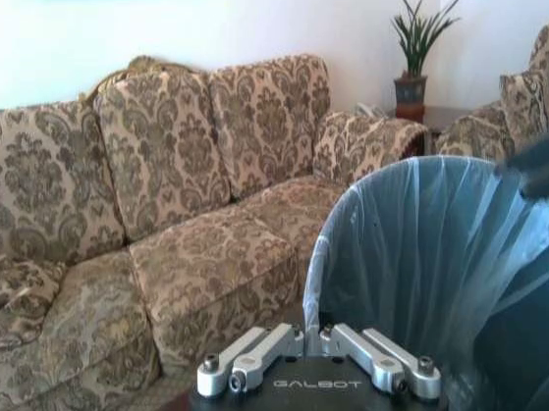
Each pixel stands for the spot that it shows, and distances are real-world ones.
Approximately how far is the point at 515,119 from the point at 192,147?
4.939ft

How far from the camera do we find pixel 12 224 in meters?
1.312

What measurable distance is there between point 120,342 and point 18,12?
4.166ft

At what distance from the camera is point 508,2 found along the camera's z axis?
2420mm

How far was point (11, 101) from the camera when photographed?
1529 millimetres

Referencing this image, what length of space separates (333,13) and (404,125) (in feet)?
3.513

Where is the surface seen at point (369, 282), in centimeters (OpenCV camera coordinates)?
(7.4, 4.5, 24.4)

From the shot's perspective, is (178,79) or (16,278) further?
(178,79)

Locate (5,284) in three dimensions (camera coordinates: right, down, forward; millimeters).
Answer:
(-882, 197, 1085)

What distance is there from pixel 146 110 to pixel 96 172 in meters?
0.307

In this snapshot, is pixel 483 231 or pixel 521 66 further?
pixel 521 66

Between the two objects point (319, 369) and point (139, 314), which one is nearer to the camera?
point (319, 369)

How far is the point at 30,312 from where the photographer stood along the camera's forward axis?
106.0cm

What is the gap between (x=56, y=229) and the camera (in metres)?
1.379

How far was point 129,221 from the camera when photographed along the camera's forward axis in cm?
152.5

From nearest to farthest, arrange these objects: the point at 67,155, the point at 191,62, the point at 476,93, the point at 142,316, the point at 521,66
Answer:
the point at 142,316 → the point at 67,155 → the point at 191,62 → the point at 521,66 → the point at 476,93

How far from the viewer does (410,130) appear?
59.72 inches

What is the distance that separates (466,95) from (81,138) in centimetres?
300.0

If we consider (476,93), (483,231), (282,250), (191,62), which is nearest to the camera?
(483,231)

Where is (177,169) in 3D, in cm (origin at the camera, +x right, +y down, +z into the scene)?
(-48.0, -13.5, 161.2)

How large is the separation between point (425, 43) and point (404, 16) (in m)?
0.375

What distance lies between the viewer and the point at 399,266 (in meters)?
0.250

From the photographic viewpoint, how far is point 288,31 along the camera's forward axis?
2154mm
